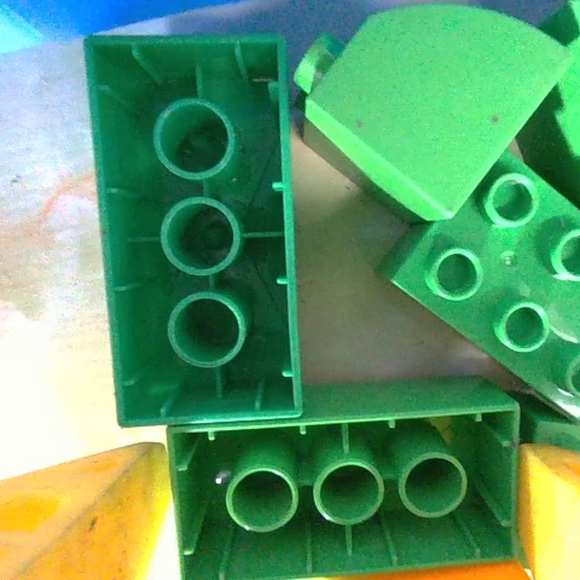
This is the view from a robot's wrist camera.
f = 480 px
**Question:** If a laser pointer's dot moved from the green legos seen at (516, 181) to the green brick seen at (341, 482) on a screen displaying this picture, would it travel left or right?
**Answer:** Left

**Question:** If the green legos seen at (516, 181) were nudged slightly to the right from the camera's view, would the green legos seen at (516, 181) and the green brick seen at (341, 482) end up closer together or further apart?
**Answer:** Further apart

